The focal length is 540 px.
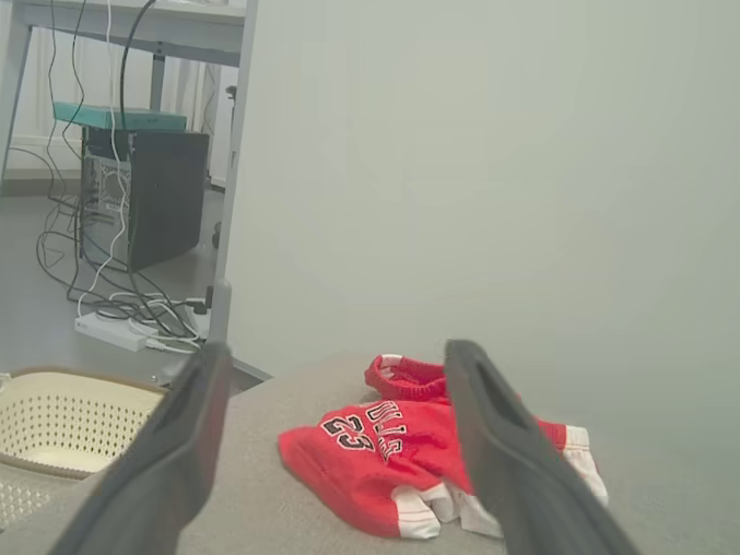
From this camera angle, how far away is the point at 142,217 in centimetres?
168.6

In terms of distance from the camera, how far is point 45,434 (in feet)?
2.628

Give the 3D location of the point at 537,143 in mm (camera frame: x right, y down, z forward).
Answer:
(233, -186, 776)

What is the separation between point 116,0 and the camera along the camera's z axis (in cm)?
112.8

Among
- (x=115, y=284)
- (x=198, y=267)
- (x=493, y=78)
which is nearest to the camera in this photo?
(x=493, y=78)

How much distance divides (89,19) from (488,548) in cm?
137.0

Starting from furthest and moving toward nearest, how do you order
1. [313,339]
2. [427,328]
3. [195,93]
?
1. [195,93]
2. [313,339]
3. [427,328]

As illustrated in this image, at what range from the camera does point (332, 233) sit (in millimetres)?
955

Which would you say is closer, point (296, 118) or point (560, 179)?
point (560, 179)

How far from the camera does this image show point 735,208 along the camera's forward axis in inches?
26.69

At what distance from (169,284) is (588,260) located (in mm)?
1278

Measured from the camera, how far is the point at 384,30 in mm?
860

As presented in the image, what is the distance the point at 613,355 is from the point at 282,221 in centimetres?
60.0

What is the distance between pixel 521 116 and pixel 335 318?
0.455m

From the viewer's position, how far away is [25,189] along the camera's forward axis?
2.263 m

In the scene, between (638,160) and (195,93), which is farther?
(195,93)

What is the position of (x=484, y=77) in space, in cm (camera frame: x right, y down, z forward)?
(16.3, -28.6, 79.8)

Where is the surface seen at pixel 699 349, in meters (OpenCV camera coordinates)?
(0.434, 0.095, 0.714)

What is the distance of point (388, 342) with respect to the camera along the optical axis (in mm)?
928

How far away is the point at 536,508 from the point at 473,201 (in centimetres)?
78.6

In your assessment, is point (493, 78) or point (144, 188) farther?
point (144, 188)

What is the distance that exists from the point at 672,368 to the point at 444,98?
0.502 meters

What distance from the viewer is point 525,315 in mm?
816
